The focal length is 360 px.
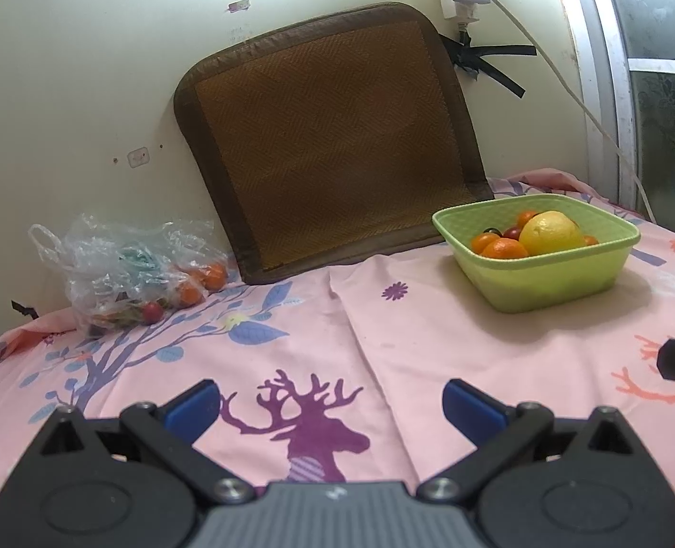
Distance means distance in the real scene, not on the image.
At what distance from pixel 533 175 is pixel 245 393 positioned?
0.552 metres

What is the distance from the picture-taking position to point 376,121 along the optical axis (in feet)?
1.525

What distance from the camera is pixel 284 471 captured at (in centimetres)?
18.0

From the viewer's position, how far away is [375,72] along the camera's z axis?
43.8cm

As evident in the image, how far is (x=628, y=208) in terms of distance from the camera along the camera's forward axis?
511mm

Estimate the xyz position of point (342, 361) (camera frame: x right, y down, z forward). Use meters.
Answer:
(0.004, 0.067, 0.263)

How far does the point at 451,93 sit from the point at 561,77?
17.1cm

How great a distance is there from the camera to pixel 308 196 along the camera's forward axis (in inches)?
19.45

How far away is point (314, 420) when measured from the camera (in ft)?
0.701

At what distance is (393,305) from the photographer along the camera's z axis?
1.054 feet

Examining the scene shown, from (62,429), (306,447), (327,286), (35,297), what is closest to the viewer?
(62,429)

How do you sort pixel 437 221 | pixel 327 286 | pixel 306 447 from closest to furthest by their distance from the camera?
pixel 306 447, pixel 437 221, pixel 327 286

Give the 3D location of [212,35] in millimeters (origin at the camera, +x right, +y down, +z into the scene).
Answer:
(-176, -346, 399)

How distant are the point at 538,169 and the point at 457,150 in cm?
17.0

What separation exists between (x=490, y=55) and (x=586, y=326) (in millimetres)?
466

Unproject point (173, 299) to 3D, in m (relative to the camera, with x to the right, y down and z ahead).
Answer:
(-0.220, 0.032, 0.439)

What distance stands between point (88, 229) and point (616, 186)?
0.941m

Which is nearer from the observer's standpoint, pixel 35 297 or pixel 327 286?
pixel 327 286

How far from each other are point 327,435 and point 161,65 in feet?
1.693

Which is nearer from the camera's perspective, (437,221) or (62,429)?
(62,429)

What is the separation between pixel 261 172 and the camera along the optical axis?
47.6 cm

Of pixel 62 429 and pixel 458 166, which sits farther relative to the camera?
pixel 458 166

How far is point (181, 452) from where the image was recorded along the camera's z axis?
0.217 feet
